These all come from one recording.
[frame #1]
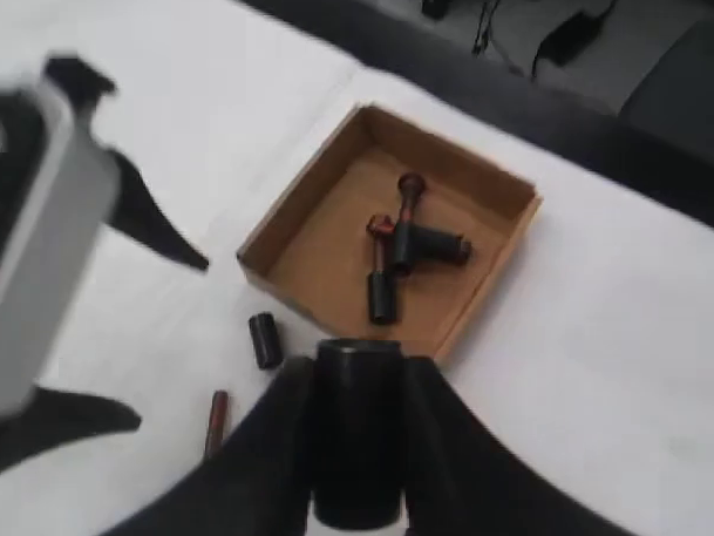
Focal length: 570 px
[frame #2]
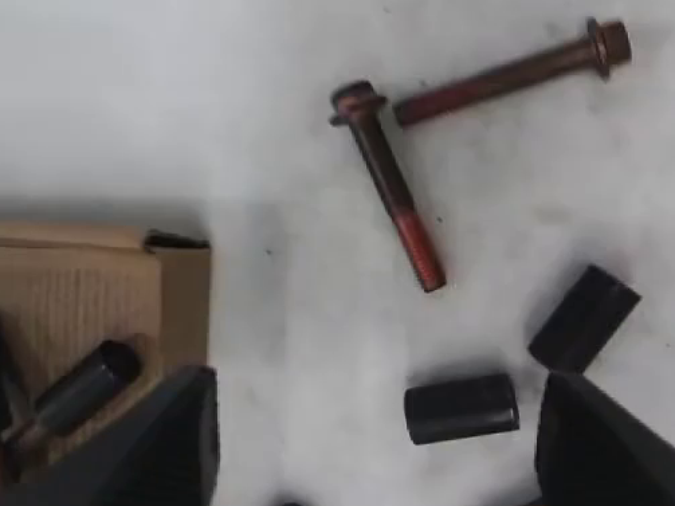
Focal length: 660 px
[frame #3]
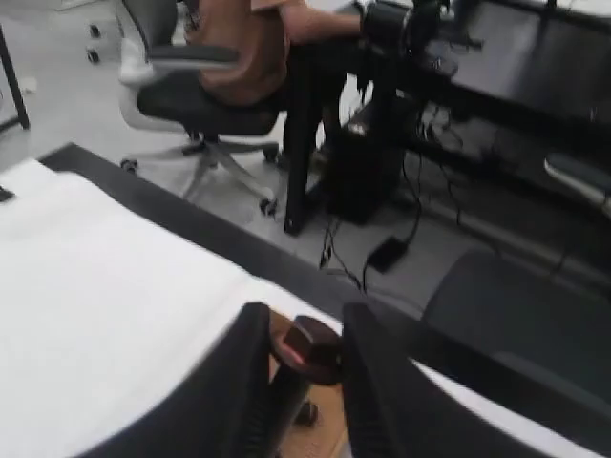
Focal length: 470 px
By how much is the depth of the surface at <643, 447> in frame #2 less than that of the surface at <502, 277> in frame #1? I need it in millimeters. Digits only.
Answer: 326
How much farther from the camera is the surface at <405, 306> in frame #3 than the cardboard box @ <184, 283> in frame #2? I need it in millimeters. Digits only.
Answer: 1280
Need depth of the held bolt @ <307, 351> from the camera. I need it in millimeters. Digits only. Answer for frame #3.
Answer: 111
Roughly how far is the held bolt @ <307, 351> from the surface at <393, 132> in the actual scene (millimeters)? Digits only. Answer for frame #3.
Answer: 1686
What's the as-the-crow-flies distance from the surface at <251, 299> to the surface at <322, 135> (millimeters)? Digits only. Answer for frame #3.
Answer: 1409
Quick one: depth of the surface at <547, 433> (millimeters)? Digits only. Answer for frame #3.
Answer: 487
